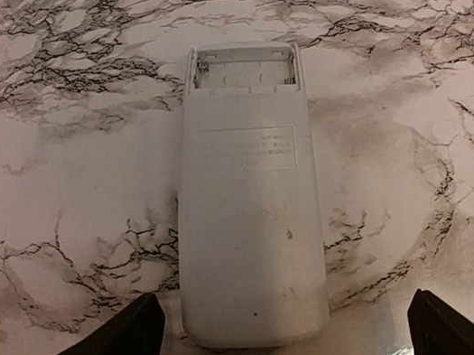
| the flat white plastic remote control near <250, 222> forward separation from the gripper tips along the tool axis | 1 in. |
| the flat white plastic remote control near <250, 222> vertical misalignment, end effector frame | 1 in up. |
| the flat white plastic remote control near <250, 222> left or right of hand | Left. |
